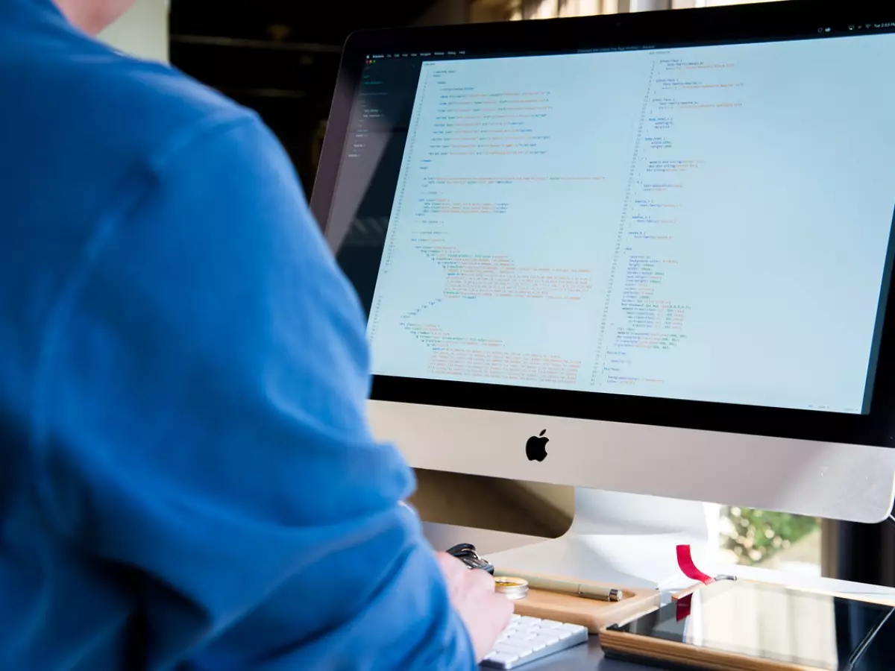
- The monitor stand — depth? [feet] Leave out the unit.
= 4.9
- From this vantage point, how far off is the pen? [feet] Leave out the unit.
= 4.3
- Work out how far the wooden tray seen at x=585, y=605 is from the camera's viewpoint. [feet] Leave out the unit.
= 4.2
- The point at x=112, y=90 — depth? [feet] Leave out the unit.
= 2.8
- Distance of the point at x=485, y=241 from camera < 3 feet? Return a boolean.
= False
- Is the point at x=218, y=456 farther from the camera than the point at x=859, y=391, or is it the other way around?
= point at x=859, y=391
